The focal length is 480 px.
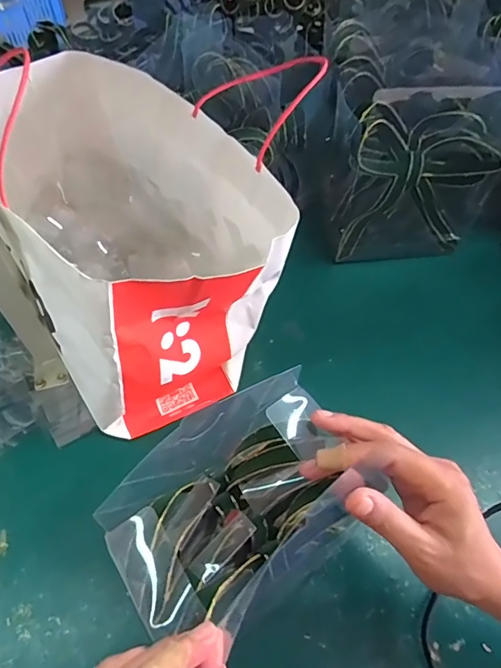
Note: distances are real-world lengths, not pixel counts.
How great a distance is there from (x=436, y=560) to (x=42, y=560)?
1.186ft

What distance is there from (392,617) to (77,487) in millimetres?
327

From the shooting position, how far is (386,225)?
684 mm

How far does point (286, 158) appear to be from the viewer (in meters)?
0.704

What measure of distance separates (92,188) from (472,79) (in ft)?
1.671

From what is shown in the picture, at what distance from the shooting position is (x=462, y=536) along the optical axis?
309 millimetres

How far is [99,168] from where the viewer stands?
658 millimetres

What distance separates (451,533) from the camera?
0.309 m

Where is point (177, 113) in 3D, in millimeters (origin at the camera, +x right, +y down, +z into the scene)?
(-76, -228, 499)

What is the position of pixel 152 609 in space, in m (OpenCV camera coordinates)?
(-0.060, 0.170, 0.294)

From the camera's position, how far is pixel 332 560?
0.457 metres

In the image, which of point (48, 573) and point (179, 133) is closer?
point (48, 573)

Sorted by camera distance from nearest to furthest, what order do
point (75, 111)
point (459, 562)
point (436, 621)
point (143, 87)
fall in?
point (459, 562)
point (436, 621)
point (143, 87)
point (75, 111)

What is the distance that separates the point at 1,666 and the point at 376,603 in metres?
0.336

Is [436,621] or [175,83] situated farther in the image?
[175,83]

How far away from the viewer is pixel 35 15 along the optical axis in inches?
86.78

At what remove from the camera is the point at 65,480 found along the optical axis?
500 mm

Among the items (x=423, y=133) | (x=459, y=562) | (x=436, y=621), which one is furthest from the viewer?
(x=423, y=133)

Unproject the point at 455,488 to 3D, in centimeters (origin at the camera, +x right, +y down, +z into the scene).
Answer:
(13.1, 9.9, 31.4)

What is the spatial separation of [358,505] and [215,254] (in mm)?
383

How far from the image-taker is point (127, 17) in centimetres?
78.3

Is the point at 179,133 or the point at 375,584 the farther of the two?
the point at 179,133

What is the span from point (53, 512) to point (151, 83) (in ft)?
1.476
